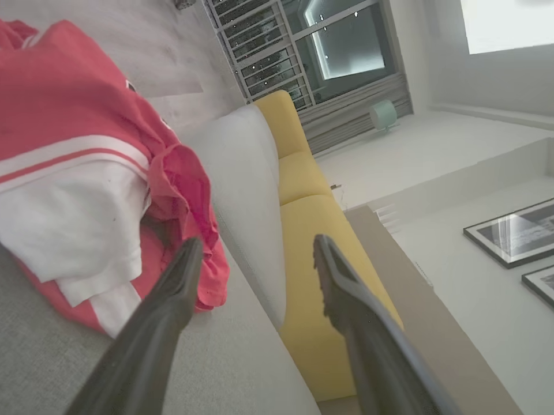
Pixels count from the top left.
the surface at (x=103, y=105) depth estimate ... 16.7 cm
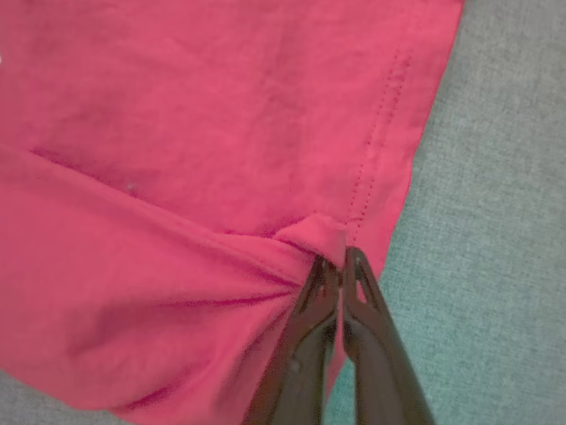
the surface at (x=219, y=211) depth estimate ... 11.4 cm
